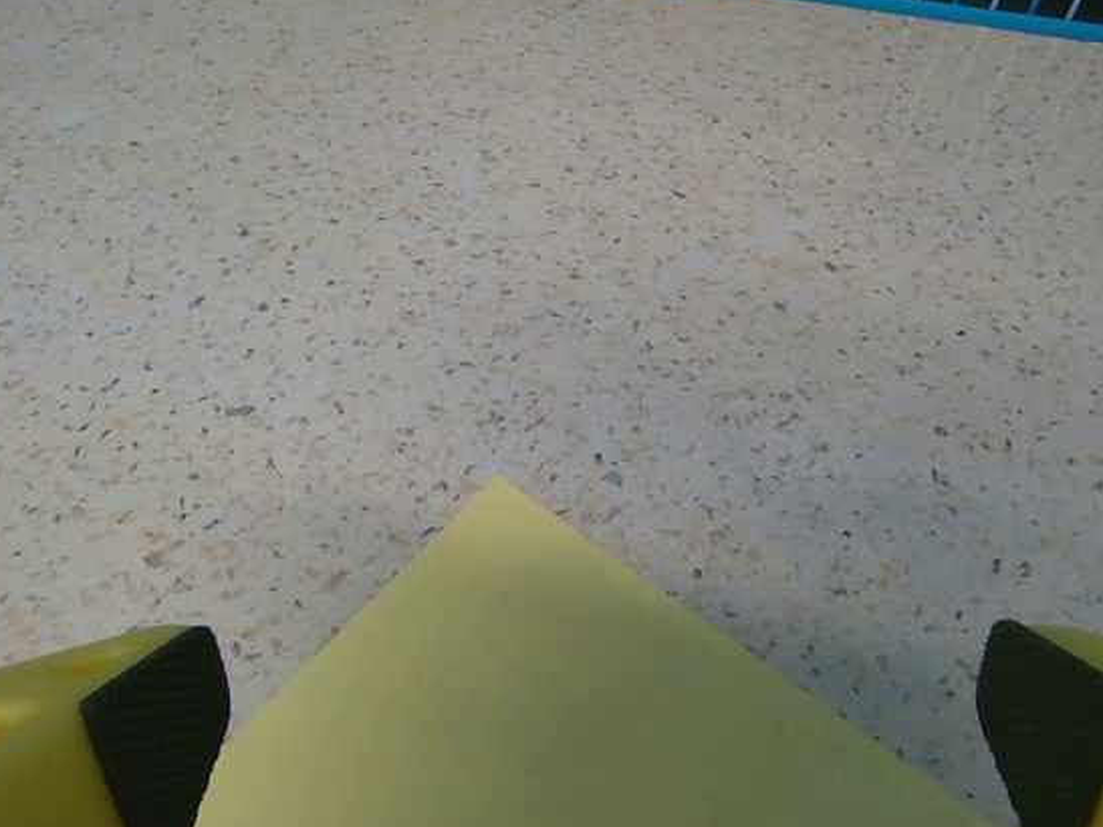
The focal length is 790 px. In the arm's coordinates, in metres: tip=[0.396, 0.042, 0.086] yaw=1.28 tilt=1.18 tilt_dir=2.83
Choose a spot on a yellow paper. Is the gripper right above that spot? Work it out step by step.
Yellow paper: pixel (519, 698)
Spot straight below the gripper: (584, 818)
Gap right in the image ≈ -0.014 m
Gap up in the image ≈ 0.023 m
Image right, in the arm's axes = (cos(yaw), sin(yaw)) = (cos(1.28), sin(1.28)) = (0.287, 0.958)
Image up, in the arm's axes = (-sin(yaw), cos(yaw)) = (-0.958, 0.287)
Move = gap right × image right + gap up × image up = -0.014 × (0.287, 0.958) + 0.023 × (-0.958, 0.287) = (-0.026, -0.007) m
Target = tip + move = (0.396, 0.042) + (-0.026, -0.007) = (0.370, 0.035) m
Length of the move = √((-0.026)² + (-0.007)²) = 0.027 m
Lined up (within 0.02 m)? 0.027 ≥ 0.02, so no
